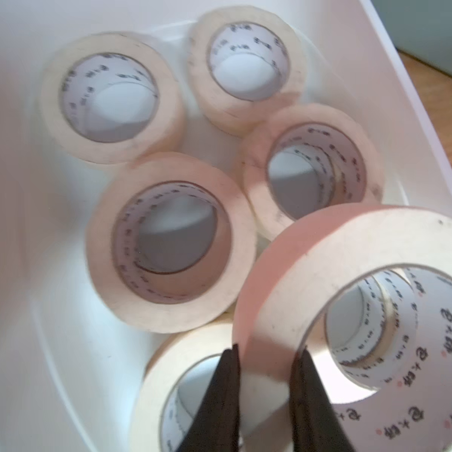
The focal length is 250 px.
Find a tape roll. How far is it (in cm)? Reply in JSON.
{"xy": [235, 30], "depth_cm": 24.9}
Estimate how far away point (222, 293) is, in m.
0.174
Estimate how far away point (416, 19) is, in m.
0.257
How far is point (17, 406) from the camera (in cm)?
14.6
